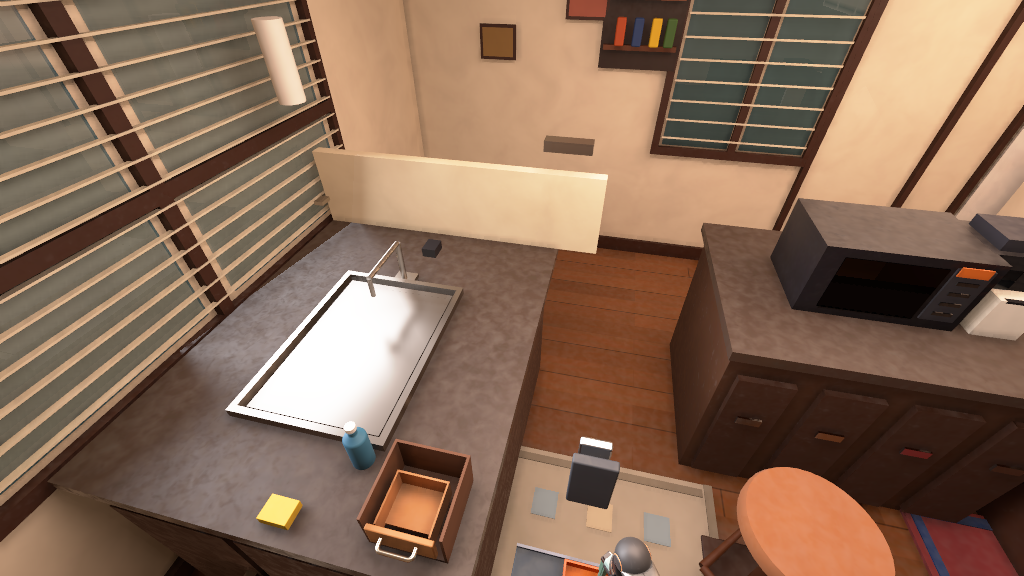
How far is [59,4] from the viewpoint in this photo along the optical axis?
1.168 meters

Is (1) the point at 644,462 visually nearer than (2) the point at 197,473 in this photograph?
No

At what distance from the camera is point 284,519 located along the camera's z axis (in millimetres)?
1154

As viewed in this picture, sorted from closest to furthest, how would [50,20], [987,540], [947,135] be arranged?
1. [50,20]
2. [987,540]
3. [947,135]

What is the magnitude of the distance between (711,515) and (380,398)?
170.1 cm

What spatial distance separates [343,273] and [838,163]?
341.0cm

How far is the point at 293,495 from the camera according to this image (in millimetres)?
1234

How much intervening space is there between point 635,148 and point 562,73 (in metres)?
0.791

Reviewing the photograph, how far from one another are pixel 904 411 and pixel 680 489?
1002 millimetres

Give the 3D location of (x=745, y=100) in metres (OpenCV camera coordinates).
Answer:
(1.592, -1.279, 2.862)

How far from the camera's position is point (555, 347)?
2.927 meters

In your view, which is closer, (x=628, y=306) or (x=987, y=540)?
(x=987, y=540)

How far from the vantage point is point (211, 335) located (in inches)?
68.30

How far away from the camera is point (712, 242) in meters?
2.228

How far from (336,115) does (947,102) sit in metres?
3.794

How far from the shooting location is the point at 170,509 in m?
1.204

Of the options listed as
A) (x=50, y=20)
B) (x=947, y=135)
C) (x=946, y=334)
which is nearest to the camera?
(x=50, y=20)

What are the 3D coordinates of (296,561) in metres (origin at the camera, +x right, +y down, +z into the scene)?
(-0.628, 0.797, 1.223)

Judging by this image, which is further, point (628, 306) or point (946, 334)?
point (628, 306)

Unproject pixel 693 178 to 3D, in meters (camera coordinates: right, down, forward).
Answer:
(1.432, -0.864, 3.313)

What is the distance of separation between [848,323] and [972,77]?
214.9 centimetres

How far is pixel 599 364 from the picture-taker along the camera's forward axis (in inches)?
110.58

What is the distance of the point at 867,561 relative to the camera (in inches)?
52.94
